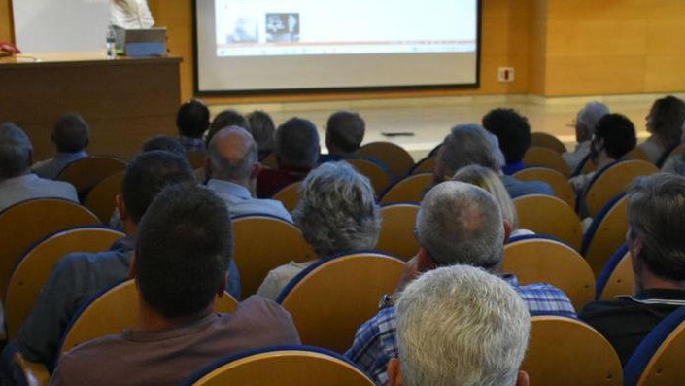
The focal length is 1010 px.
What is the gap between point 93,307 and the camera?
235cm

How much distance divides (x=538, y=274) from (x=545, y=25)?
890cm

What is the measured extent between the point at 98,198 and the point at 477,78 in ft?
25.3

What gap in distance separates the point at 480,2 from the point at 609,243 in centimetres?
804

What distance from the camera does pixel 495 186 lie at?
2974 mm

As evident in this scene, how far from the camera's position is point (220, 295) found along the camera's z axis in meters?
2.11

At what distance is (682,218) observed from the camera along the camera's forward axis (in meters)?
2.30

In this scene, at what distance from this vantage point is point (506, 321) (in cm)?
136

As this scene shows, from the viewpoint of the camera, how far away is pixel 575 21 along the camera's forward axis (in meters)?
11.4

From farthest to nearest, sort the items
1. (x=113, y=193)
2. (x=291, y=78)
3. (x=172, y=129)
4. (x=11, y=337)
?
(x=291, y=78)
(x=172, y=129)
(x=113, y=193)
(x=11, y=337)

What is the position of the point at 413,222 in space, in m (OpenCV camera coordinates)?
(0.25, 0.10, 3.51)

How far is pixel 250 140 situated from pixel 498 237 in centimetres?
155

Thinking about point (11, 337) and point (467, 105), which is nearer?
point (11, 337)

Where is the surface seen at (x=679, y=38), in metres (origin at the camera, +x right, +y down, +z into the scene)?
(4.07, -1.86, 12.01)

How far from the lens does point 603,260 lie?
3.70 metres

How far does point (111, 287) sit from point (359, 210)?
2.53 ft

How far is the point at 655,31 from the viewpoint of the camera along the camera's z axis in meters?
11.9

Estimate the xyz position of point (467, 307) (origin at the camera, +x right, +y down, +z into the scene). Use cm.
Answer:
(17, 15, 136)

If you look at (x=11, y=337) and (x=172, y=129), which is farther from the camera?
(x=172, y=129)

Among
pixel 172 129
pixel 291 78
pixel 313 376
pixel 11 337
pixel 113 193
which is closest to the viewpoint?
pixel 313 376

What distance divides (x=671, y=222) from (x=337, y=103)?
876cm

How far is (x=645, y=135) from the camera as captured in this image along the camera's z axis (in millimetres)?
9571

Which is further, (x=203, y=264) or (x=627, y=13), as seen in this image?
(x=627, y=13)
